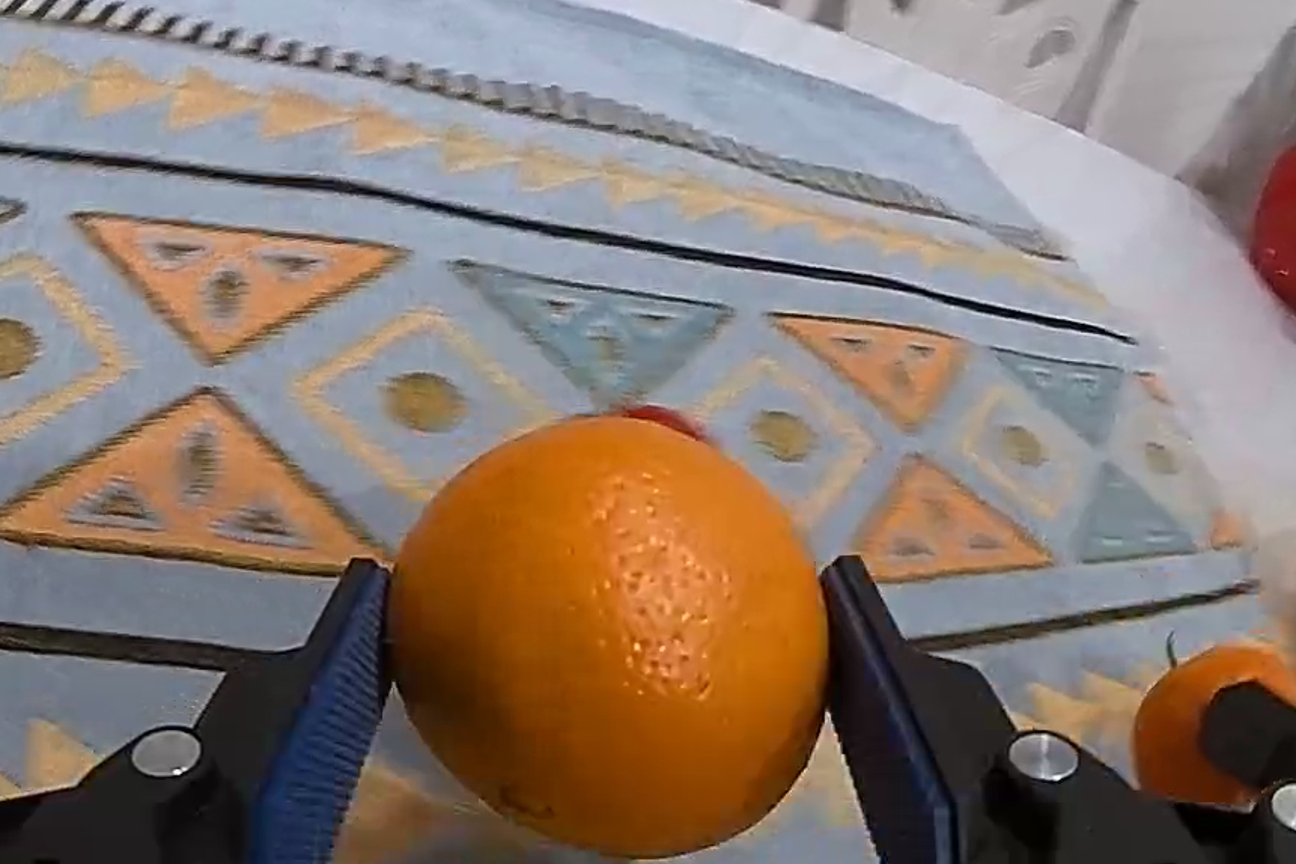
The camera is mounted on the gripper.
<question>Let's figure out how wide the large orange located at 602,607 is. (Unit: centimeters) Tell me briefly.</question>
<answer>Something like 5.1 cm.</answer>
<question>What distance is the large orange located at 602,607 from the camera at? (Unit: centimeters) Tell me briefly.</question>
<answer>Depth: 9.2 cm.</answer>
